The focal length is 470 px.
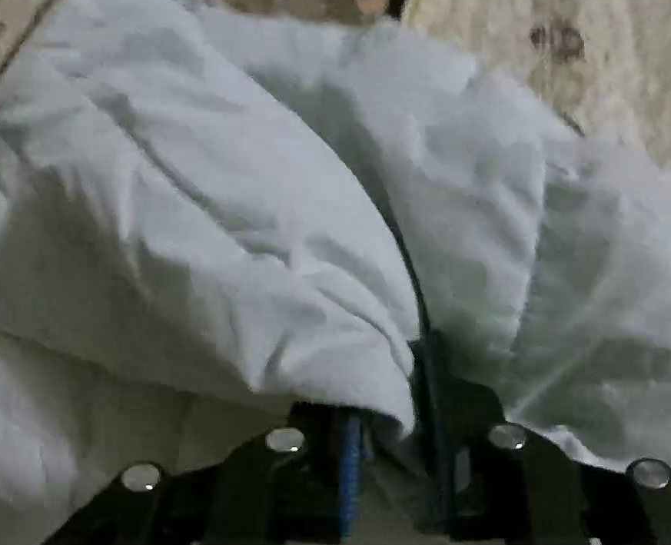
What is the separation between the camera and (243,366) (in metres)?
0.10

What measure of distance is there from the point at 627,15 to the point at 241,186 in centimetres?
40.2

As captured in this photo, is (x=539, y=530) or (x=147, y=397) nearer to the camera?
(x=539, y=530)

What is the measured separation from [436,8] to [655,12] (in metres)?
0.21

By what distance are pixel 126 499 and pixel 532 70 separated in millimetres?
356

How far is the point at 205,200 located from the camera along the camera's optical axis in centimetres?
11.0

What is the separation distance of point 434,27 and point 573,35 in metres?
0.12

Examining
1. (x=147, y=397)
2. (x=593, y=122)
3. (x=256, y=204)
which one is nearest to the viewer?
(x=256, y=204)

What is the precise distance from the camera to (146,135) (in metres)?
0.12

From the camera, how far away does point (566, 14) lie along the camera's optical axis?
32.4cm

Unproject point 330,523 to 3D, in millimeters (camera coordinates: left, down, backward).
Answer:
(2, 39, -65)

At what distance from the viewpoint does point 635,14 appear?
0.31m

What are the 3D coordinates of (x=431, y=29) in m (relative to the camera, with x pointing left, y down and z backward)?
(-0.073, -0.190, -0.331)

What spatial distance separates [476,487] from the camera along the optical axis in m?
0.07

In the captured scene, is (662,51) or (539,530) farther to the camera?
(662,51)

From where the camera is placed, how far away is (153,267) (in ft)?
0.33

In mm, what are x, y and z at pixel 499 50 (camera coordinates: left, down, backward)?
(-124, -170, -318)

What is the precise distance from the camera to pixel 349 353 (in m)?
0.10

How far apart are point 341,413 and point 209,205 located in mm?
57

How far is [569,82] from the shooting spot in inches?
11.83

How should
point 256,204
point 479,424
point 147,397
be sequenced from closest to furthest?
point 479,424
point 256,204
point 147,397

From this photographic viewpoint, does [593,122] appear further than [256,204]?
Yes

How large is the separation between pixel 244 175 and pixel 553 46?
317mm
